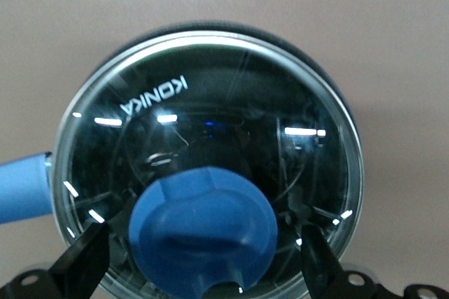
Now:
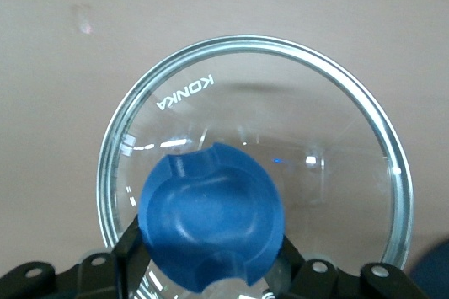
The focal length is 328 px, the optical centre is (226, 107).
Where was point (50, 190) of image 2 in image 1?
out of view
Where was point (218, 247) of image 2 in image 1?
moved
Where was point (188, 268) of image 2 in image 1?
moved
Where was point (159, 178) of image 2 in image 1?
moved
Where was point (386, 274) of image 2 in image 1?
on the gripper
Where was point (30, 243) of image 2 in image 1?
out of view
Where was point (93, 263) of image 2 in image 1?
on the gripper
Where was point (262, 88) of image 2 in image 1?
out of view
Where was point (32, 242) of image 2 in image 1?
out of view
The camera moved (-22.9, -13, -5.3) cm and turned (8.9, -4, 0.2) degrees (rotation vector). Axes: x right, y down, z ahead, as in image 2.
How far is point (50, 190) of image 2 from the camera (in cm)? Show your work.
Same point in image 1: out of view, so can't triangulate
Depth by eye: about 33.8 cm
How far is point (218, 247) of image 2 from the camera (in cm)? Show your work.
Same point in image 1: it moved, so can't triangulate
Depth by eye: about 12.5 cm
